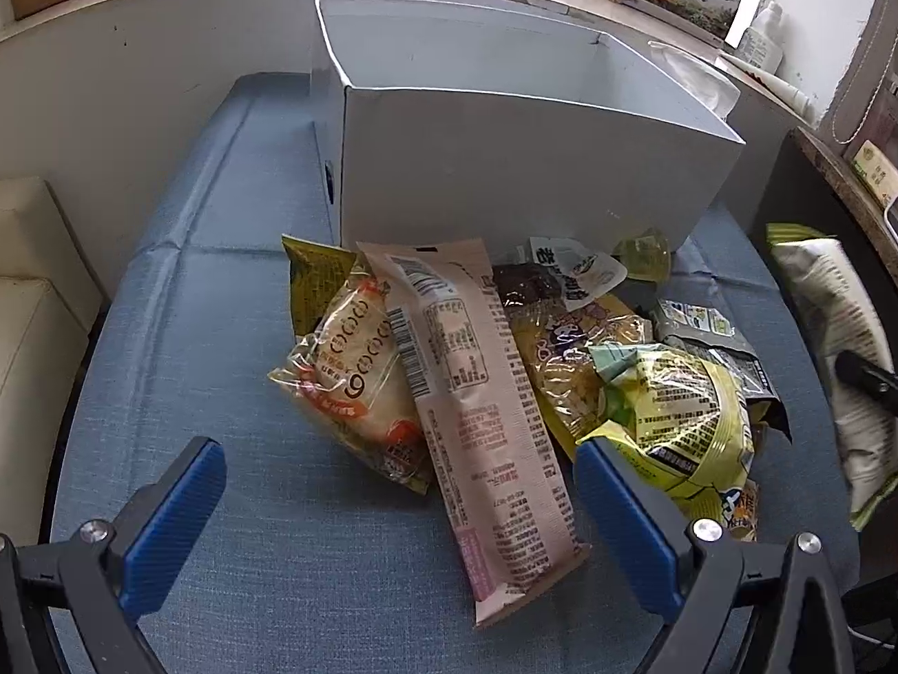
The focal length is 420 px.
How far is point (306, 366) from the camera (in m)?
0.169
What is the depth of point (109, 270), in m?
0.681
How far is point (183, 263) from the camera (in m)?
0.241
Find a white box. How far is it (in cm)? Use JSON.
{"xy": [462, 121], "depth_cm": 17.3}
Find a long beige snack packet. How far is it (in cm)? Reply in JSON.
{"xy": [512, 516], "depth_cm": 14.1}
